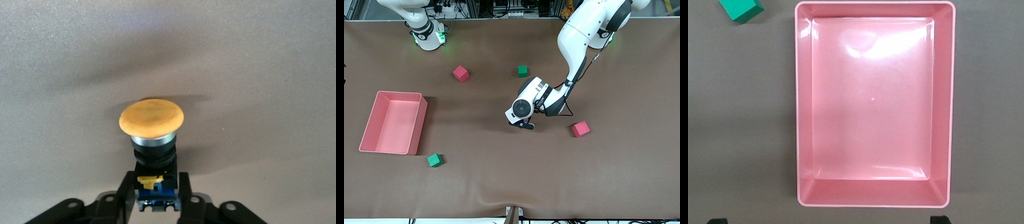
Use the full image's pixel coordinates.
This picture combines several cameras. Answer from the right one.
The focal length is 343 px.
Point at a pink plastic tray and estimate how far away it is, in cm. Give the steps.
Location: (942, 104)
Edges: (874, 2), (874, 206)
Apparent size = 206 - 2 = 204 px
Physical size ~ 32.3 cm
Distance = focal length * physical size / apparent size = 343 * 32.3 / 204 = 54.3 cm
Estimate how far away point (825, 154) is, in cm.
63.6
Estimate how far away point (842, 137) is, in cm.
63.1
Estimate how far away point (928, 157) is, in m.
0.630
